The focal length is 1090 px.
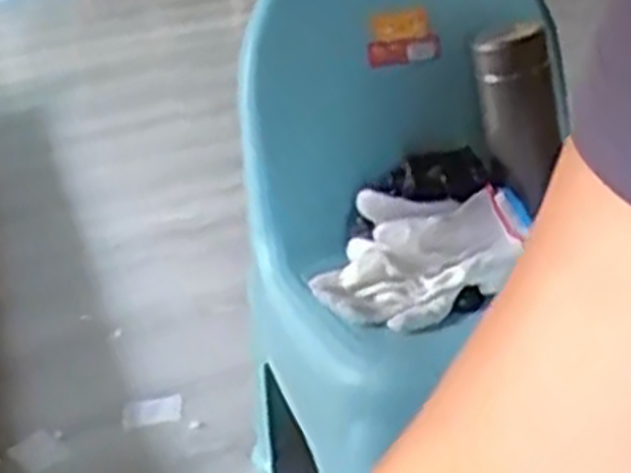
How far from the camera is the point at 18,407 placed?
123.4 centimetres

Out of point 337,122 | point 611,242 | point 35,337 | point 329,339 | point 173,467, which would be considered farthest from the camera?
point 35,337

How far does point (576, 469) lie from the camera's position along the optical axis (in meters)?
0.276

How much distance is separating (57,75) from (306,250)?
1.555 meters

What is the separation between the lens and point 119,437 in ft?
3.987

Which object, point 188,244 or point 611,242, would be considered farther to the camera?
point 188,244

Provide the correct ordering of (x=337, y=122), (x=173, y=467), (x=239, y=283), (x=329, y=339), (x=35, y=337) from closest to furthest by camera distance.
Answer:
(x=329, y=339)
(x=337, y=122)
(x=173, y=467)
(x=35, y=337)
(x=239, y=283)

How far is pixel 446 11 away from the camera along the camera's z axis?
992 mm

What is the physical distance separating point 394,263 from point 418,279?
0.023 meters

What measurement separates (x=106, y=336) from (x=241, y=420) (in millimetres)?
246

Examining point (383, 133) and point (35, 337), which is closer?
point (383, 133)

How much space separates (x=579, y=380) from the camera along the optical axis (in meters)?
0.274

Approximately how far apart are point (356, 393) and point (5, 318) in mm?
698

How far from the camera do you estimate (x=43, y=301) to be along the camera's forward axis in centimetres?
145.6

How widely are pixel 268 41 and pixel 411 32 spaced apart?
0.167 m

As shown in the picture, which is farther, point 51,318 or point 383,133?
point 51,318

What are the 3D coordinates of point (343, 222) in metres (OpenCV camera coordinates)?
(0.026, -0.013, 0.990)

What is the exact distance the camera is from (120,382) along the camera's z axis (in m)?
1.302

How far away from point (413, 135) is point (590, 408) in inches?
29.48

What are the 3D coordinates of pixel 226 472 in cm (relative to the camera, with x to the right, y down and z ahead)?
(-9.2, 24.7, 114.9)

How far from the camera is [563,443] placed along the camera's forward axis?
276mm

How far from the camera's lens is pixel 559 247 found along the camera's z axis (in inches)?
11.21

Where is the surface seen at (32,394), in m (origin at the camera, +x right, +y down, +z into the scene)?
(-0.317, 0.178, 1.252)
